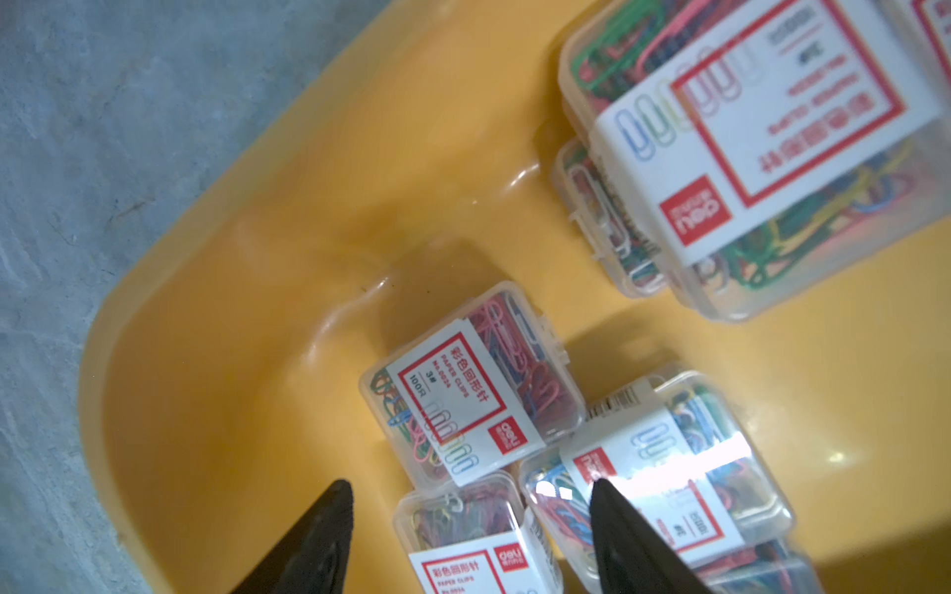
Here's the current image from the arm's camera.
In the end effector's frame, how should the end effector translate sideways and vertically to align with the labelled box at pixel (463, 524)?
left: 0.2cm / down: 3.9cm

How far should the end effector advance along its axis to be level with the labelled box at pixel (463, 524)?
1.5cm

